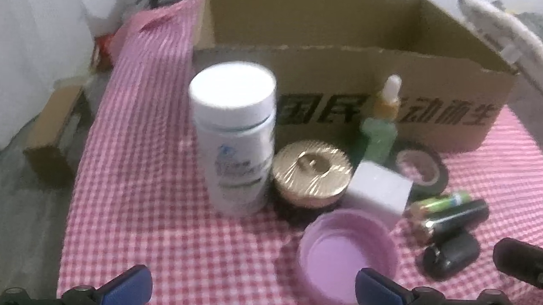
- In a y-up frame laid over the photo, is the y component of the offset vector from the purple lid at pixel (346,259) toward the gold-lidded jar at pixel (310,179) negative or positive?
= positive
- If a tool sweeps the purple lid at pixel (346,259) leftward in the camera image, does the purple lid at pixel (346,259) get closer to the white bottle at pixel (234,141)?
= yes
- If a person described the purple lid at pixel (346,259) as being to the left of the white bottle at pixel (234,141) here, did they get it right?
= no
